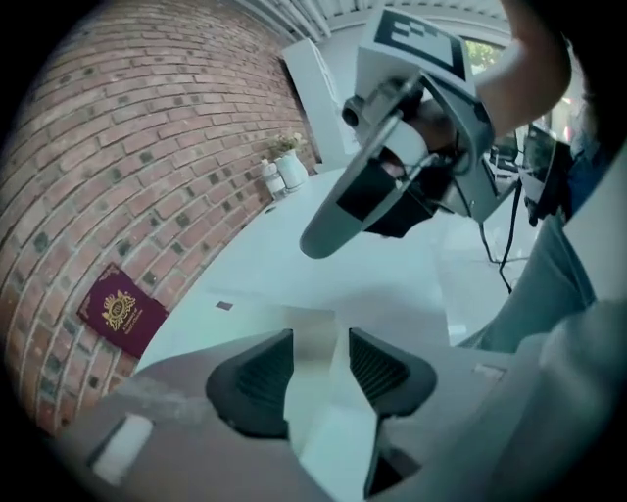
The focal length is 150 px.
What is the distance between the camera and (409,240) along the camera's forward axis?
0.233m

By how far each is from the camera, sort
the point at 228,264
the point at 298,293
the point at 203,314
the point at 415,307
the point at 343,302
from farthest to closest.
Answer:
the point at 228,264, the point at 203,314, the point at 298,293, the point at 343,302, the point at 415,307

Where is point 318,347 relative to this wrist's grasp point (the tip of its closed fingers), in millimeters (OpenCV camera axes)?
(-7, 56, 47)

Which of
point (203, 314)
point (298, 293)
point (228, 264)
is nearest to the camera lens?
point (298, 293)

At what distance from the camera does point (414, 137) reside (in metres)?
0.069

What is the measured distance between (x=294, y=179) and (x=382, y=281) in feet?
2.139

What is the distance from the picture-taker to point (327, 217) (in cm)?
10.1

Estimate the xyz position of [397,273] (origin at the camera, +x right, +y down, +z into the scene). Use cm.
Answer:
(11.5, 2.7, 19.7)

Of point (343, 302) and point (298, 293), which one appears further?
point (298, 293)

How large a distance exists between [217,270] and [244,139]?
607 millimetres

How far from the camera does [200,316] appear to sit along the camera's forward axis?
25.8cm

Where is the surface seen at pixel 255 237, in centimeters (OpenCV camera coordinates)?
(-19.9, -5.3, 44.8)

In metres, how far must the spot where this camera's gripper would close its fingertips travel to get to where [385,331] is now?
0.083

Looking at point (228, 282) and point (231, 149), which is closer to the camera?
point (228, 282)

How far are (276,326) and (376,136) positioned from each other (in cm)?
23.0

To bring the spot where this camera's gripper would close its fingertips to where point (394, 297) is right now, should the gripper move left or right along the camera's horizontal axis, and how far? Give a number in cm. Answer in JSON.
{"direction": "right", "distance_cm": 9.0}

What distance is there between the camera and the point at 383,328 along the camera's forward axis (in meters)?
0.149

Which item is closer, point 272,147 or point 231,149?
point 231,149

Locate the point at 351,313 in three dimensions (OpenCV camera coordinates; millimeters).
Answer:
(42, 74, 177)

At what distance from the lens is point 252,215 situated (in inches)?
24.10

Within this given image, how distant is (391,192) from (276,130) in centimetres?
103.1

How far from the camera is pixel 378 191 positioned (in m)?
0.088

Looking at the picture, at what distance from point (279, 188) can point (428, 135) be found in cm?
66.3

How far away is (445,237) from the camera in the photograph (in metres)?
0.207

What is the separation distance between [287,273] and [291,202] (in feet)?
1.328

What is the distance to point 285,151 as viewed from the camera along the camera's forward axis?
27.57 inches

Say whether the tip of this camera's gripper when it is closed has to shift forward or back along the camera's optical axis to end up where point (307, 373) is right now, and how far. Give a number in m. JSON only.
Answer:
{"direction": "forward", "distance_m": 0.027}
